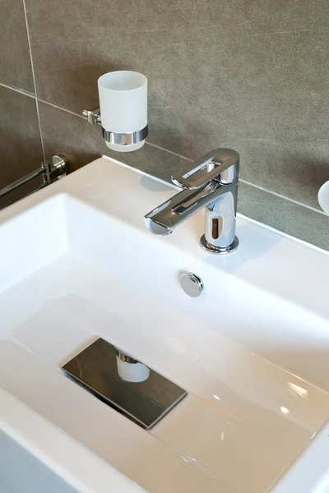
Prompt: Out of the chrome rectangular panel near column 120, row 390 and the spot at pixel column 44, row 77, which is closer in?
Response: The chrome rectangular panel near column 120, row 390.

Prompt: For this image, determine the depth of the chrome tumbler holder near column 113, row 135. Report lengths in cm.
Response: About 126 cm.

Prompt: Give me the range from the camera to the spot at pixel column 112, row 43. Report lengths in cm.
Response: About 128 cm.

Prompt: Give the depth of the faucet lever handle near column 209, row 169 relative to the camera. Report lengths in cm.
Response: About 118 cm.

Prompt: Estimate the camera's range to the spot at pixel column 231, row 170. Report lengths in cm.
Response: About 117 cm.

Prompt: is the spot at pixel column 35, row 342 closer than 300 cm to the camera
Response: Yep.

